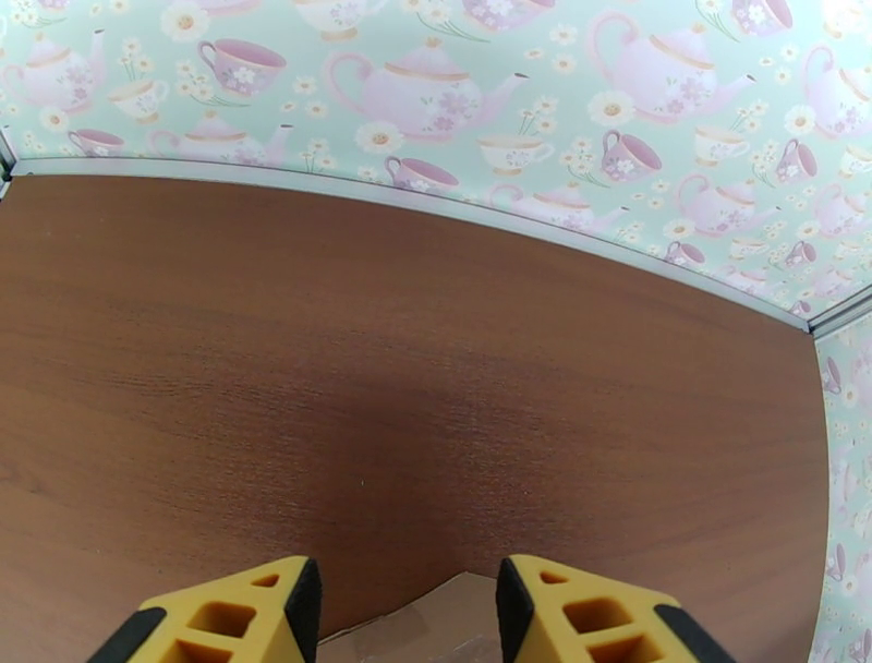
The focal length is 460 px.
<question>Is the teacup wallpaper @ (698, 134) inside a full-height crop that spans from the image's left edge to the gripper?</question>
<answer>no</answer>
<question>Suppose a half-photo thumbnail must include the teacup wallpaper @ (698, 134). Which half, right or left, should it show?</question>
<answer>right</answer>
